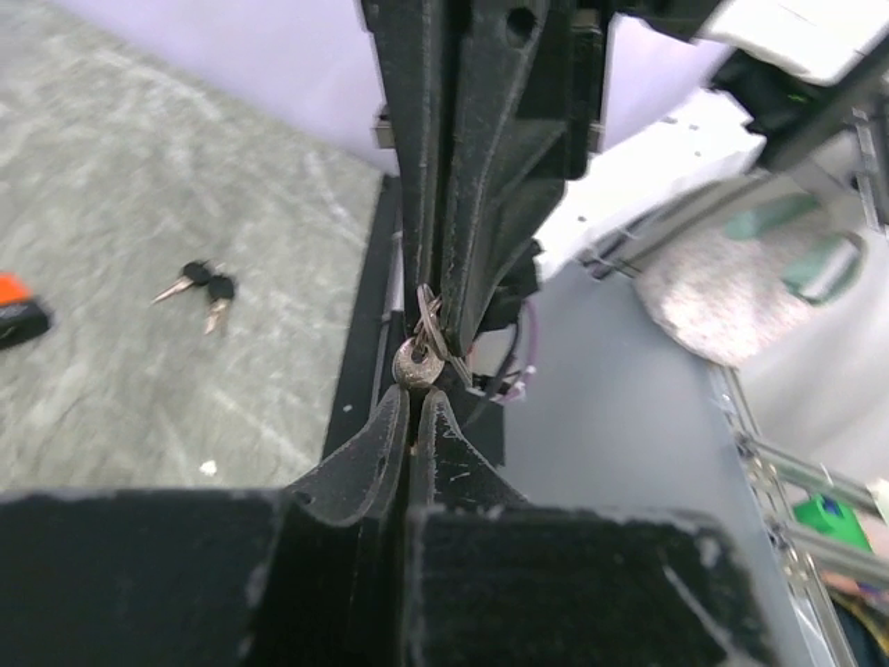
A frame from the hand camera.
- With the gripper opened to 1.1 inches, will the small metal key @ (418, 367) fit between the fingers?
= Yes
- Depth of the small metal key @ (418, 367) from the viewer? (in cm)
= 13.9
